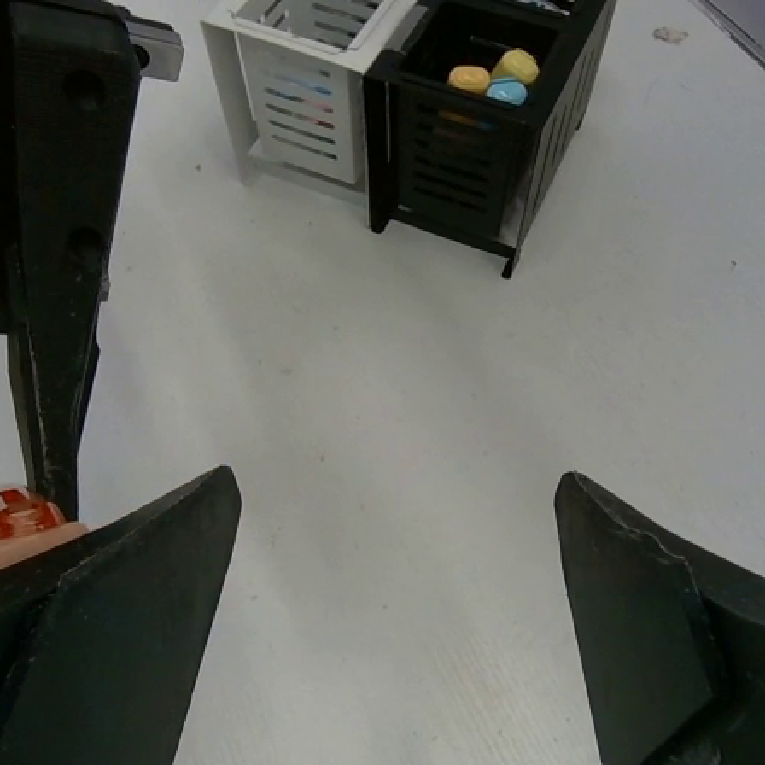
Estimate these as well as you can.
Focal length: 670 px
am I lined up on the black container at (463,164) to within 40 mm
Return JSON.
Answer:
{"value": false}
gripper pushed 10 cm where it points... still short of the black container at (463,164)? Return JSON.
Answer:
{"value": true}
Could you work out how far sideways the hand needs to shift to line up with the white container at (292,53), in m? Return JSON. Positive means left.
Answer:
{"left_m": 0.073}
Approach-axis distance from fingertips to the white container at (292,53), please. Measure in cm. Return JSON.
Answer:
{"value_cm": 32.7}
